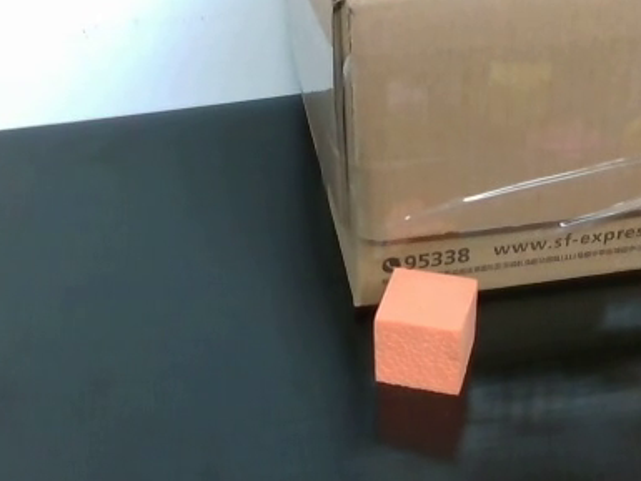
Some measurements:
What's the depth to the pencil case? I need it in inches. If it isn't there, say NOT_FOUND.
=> NOT_FOUND
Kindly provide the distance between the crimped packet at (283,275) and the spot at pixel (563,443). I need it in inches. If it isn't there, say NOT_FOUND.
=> NOT_FOUND
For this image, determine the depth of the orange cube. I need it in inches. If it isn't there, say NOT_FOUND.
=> The depth is 17.1 inches.
